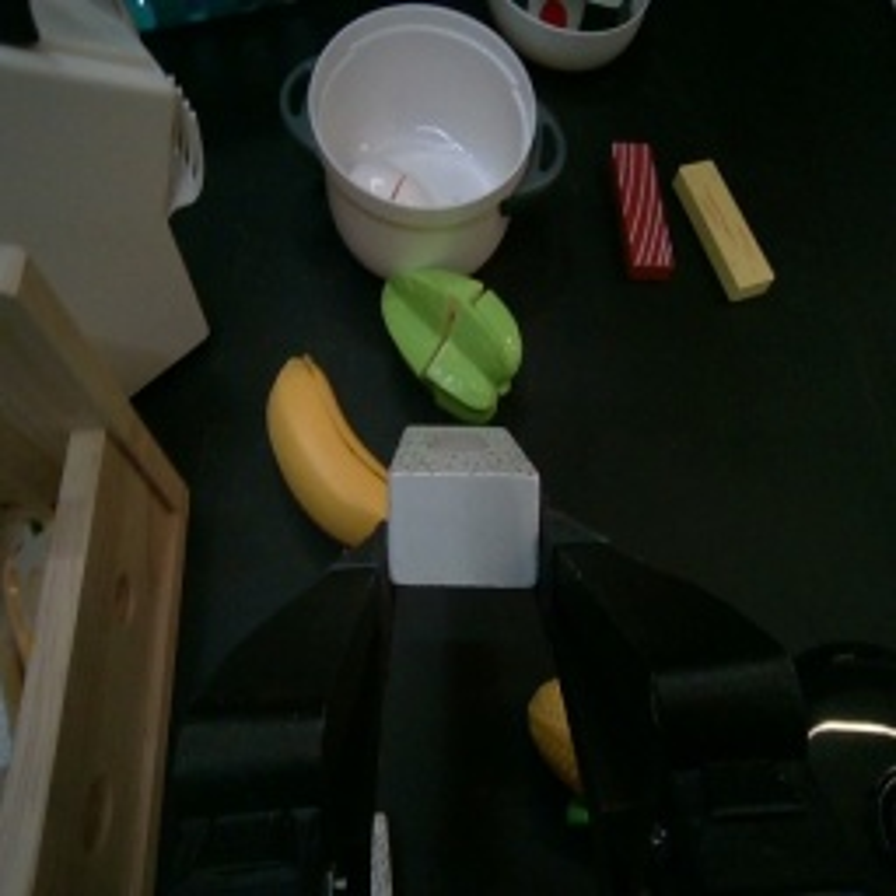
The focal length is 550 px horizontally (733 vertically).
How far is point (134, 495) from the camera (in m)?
0.21
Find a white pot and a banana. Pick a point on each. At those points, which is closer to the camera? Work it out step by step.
White pot: pixel (425, 127), depth ≈ 34.2 cm
Banana: pixel (320, 456), depth ≈ 24.1 cm
Compare the depths: 24.1 < 34.2
Closer to the camera: banana
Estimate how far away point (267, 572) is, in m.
0.25
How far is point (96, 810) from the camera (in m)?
0.18
